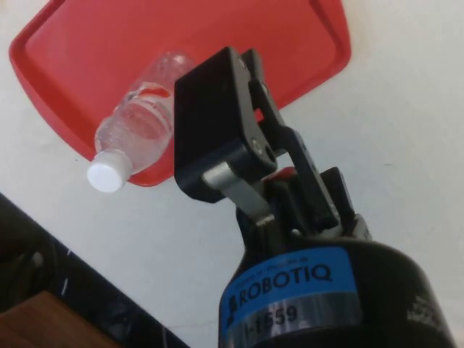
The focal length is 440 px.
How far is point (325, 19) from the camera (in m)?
0.48
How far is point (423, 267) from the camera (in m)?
0.68
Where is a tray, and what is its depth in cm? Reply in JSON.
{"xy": [88, 43], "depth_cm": 54.3}
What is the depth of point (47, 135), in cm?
63.7
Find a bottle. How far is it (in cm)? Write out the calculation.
Position in the image: (141, 123)
Edge pixels: (118, 103), (167, 144)
Apparent span = √((167 - 118)² + (144 - 103)²) = 64 px
Physical span ≈ 6.1 cm
Distance = focal length × physical span / apparent span = 440 × 6.1 / 64 = 41.9 cm
